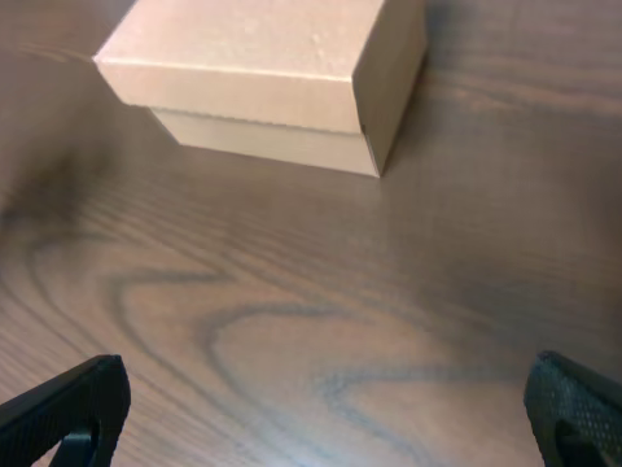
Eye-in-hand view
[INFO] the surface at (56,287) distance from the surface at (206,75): 23 cm.
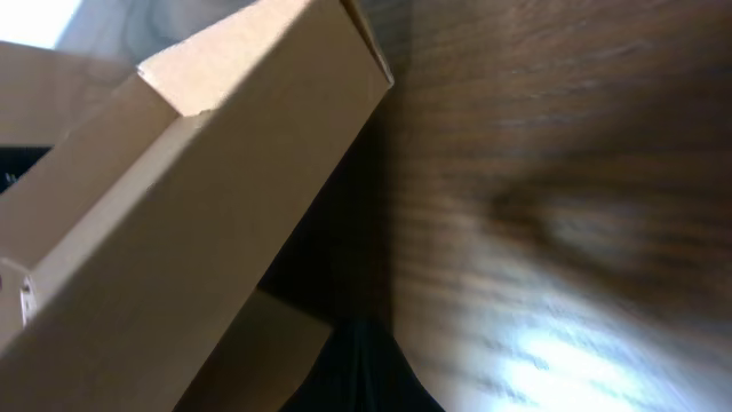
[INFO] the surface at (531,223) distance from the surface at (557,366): 4 cm.
